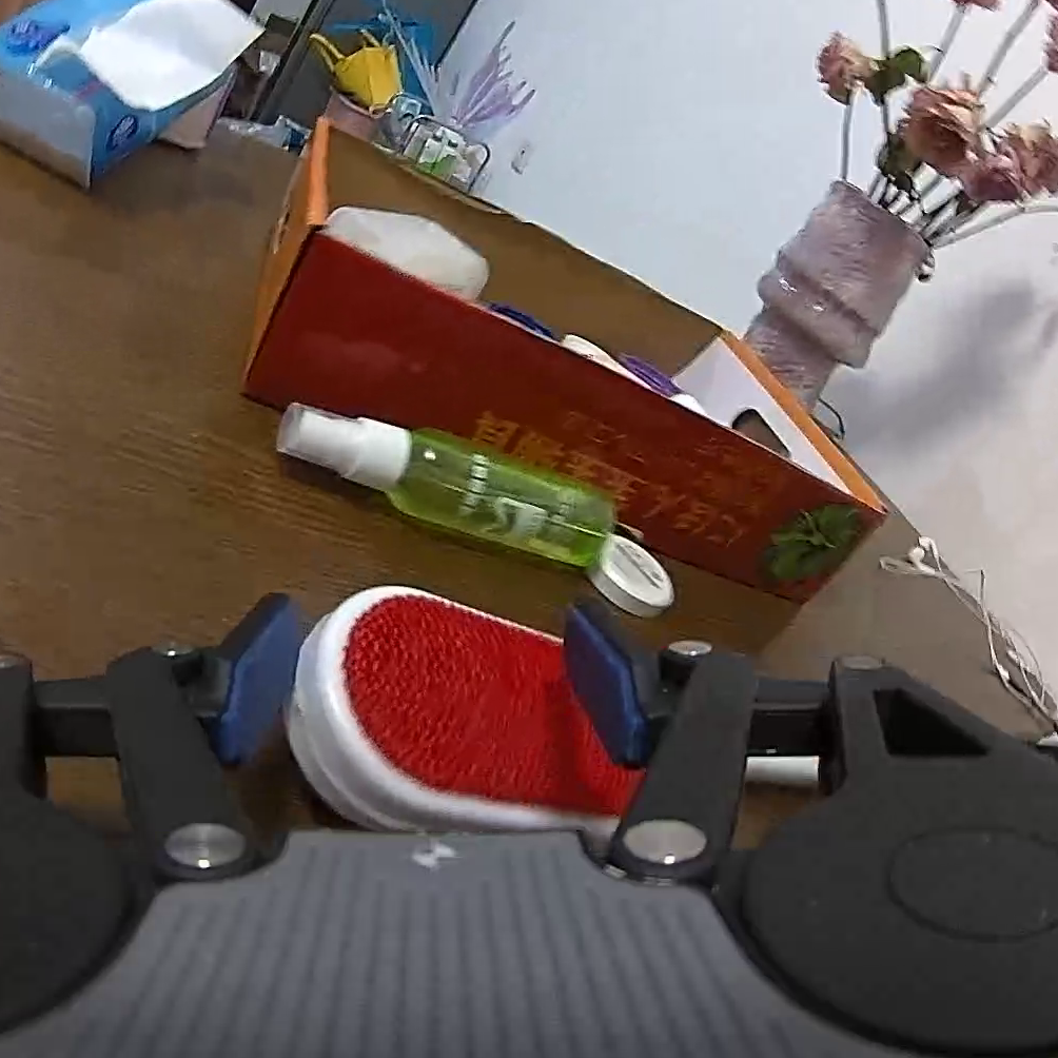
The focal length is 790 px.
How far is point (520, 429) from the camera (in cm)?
30.8
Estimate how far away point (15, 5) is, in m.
0.407
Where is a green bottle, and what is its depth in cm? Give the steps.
Pixel: (444, 482)
Endpoints: (431, 523), (459, 438)
Size in pixels = sqrt((459 - 431)**2 + (523 - 438)**2) = 89 px
Actual size ~ 3.1 cm
Depth = focal length * actual size / size in pixels = 790 * 3.1 / 89 = 27.5 cm
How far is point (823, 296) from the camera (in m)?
0.669
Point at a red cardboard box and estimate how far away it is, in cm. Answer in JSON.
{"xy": [350, 334], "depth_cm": 27.7}
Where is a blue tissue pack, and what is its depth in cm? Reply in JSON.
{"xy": [52, 111], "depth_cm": 34.2}
